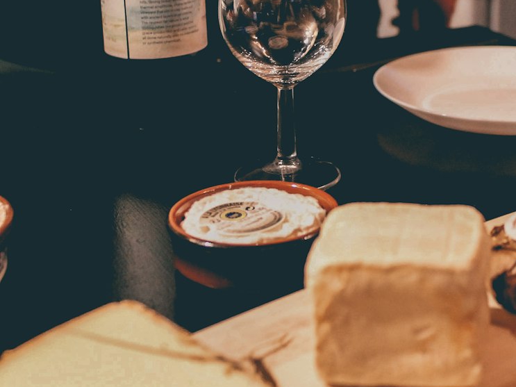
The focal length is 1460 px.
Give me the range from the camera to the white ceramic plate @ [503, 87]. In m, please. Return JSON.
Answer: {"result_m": 1.143}
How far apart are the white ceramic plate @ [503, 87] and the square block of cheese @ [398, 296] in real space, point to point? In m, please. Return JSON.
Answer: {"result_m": 0.440}
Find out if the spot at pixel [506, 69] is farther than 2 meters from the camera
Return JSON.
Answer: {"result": false}
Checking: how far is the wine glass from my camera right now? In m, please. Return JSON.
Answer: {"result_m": 0.941}
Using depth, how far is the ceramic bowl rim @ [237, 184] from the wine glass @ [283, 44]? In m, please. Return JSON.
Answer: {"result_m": 0.104}
